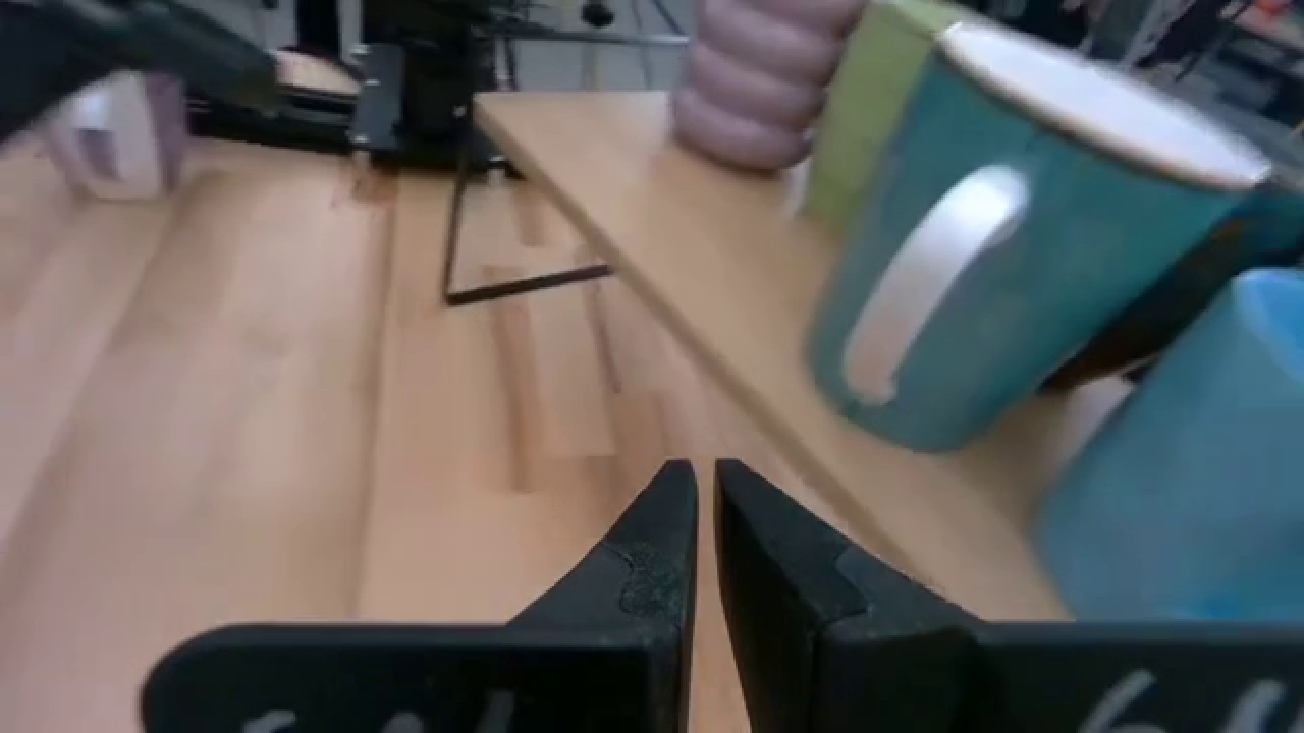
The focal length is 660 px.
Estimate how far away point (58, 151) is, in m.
0.388
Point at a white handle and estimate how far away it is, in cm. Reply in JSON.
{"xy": [970, 220], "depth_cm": 16.0}
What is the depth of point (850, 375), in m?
0.210
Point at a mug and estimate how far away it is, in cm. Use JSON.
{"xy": [1056, 176], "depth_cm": 16.5}
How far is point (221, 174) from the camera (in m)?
0.481
